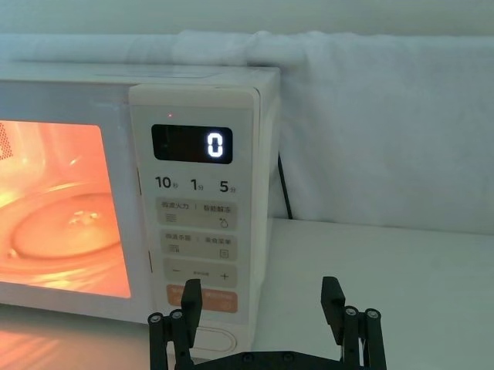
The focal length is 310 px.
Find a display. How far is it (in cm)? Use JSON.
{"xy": [194, 143], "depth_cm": 19.1}
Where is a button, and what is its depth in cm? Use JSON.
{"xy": [220, 339], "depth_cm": 26.0}
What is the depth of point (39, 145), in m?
0.504
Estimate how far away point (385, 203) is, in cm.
49.5
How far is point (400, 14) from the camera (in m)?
0.463
